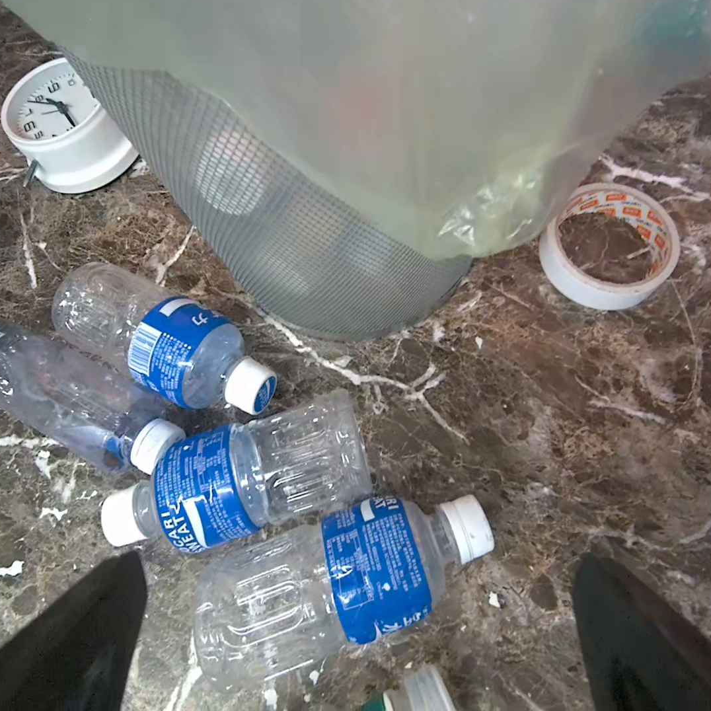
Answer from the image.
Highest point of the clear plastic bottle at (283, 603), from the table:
6cm
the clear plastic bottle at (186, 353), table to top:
6cm
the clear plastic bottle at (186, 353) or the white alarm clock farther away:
the white alarm clock
